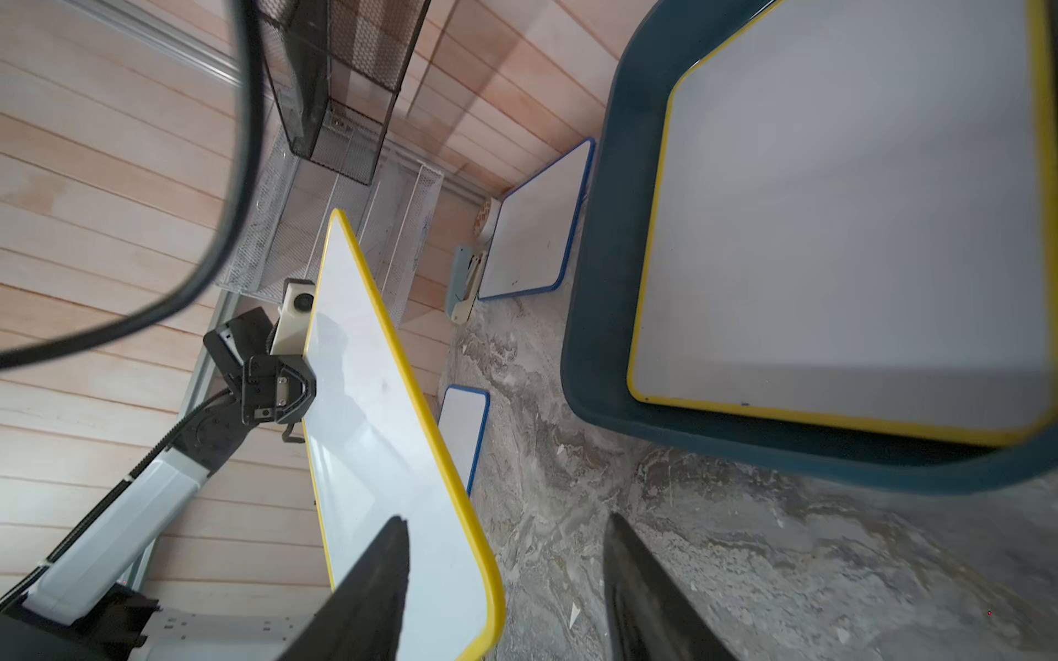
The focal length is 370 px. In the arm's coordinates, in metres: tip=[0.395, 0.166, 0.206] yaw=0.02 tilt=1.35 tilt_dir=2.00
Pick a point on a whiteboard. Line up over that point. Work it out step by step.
Whiteboard: at (846, 290)
Spot straight below the gripper: (868, 580)
Gap right in the image ≈ 0.054 m (measured in the arm's xy plane; from this camera angle, the point appears left of the landing spot)
Gap up in the image ≈ 0.126 m
Image right, in the arm's axes = (cos(yaw), sin(yaw)) = (cos(0.02), sin(0.02)) = (1.000, 0.020)
Image up, in the arm's axes = (-sin(yaw), cos(yaw)) = (-0.020, 1.000)
Move = gap right × image right + gap up × image up = 0.054 × (1.000, 0.020) + 0.126 × (-0.020, 1.000) = (0.051, 0.127) m
Target = tip + move = (0.395, 0.166) + (0.051, 0.127) = (0.446, 0.293) m
Length of the move = √(0.051² + 0.127²) = 0.137 m
Lined up to begin with (within 0.02 m)? 0.137 ≥ 0.02, so no
